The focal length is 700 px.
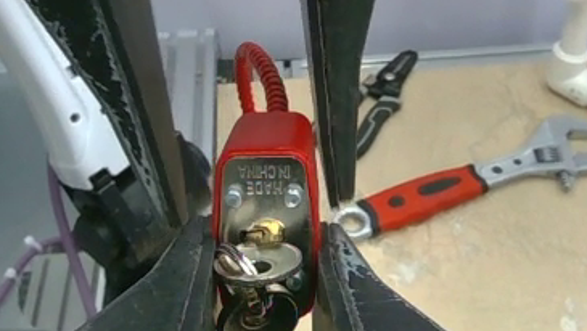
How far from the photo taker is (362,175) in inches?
24.21

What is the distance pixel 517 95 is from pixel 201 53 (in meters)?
0.318

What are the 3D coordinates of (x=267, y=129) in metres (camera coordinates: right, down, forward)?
(-0.005, -0.007, 0.133)

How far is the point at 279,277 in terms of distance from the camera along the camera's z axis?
118mm

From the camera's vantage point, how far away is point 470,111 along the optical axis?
25.97 inches

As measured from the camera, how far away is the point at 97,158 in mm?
413

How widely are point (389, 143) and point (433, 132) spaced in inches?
1.67

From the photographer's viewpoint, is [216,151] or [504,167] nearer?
[504,167]

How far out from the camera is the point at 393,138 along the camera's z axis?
25.35 inches

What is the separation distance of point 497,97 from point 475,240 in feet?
0.561

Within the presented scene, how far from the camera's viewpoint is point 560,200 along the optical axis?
58.9cm

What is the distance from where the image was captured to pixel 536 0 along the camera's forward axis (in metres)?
0.739

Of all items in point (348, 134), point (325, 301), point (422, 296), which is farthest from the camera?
point (422, 296)

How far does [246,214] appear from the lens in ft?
0.408

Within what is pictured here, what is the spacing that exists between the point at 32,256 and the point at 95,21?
0.470m

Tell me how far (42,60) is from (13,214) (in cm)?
24.0

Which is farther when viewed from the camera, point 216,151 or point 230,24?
point 230,24

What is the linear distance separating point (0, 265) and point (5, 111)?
0.595 feet

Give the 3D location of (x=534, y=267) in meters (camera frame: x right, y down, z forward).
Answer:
(0.186, 0.078, 0.548)

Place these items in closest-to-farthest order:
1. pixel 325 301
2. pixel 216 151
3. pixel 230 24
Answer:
pixel 325 301 → pixel 216 151 → pixel 230 24

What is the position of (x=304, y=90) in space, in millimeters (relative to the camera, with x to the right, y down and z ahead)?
(10, -75, 691)

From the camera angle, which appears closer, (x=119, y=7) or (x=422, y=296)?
(x=119, y=7)

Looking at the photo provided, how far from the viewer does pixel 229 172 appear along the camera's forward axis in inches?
4.94
